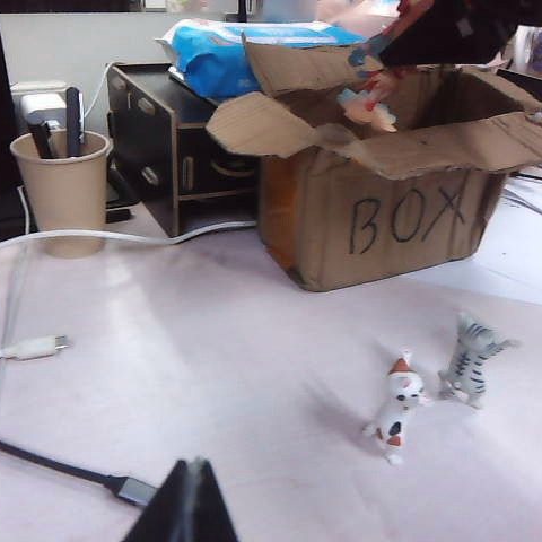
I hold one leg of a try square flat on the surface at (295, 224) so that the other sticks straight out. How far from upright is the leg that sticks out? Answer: roughly 84 degrees
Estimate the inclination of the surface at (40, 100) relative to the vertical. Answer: roughly 83 degrees
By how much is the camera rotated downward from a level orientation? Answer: roughly 32 degrees
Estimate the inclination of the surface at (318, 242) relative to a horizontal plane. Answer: roughly 89 degrees
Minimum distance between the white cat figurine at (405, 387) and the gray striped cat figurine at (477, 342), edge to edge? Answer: roughly 2.0 inches
